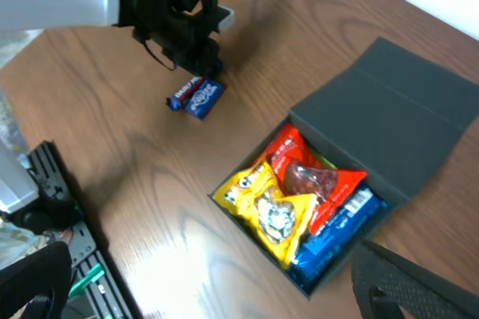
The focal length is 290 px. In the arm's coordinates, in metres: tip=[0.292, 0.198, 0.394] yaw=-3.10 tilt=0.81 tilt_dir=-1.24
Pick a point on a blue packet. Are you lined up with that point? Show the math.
Blue packet: at (320, 248)
Where the gripper would land, going straight down: (278, 260)
Gap right in the picture ≈ 0.059 m
Gap up in the picture ≈ 0.017 m
Picture right, in the arm's axes = (cos(yaw), sin(yaw)) = (cos(-3.10), sin(-3.10)) = (-0.999, -0.042)
Picture up, in the arm's axes = (-sin(yaw), cos(yaw)) = (0.042, -0.999)
Move = gap right · picture right + gap up · picture up = 0.059 · (-0.999, -0.042) + 0.017 · (0.042, -0.999) = (-0.058, -0.019) m
New position = tip + move = (0.292, 0.198) + (-0.058, -0.019) = (0.234, 0.179) m
Distance to move = √((-0.058)² + (-0.019)²) = 0.061 m
Lined up (within 0.02 m)? 0.061 ≥ 0.02, so no
